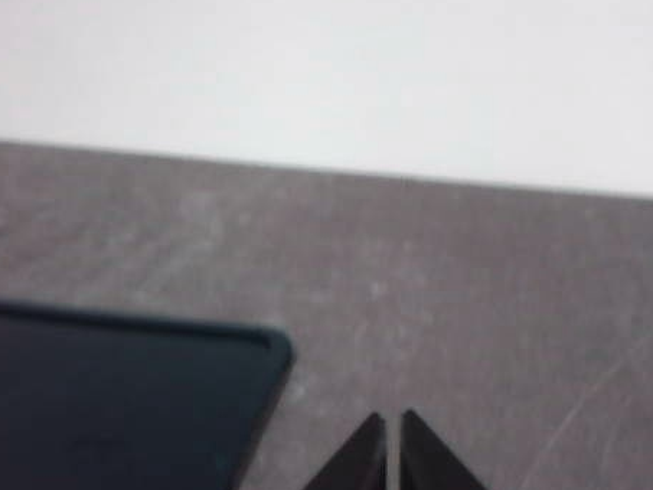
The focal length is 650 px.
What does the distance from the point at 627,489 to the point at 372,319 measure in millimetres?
196

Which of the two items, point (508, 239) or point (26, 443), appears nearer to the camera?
point (26, 443)

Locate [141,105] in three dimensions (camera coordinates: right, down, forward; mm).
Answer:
(-202, -153, 753)

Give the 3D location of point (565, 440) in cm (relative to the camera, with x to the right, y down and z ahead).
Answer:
(12.5, 10.3, 32.8)

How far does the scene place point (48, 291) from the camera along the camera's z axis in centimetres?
46.9

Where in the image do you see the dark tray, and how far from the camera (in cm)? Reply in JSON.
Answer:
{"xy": [77, 430], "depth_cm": 33.2}

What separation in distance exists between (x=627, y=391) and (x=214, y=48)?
540 mm

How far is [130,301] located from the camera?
45.8cm

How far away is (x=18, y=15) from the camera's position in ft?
2.43

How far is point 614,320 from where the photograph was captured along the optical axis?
44.2 cm

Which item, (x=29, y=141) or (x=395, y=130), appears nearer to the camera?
(x=395, y=130)

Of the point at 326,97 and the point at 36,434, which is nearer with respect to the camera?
the point at 36,434

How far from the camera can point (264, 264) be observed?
516 millimetres

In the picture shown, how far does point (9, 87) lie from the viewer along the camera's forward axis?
2.547 feet

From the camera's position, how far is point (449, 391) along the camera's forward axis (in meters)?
0.37

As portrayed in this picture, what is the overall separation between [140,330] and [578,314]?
0.974ft

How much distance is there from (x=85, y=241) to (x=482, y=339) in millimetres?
330

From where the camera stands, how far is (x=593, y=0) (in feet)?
2.03
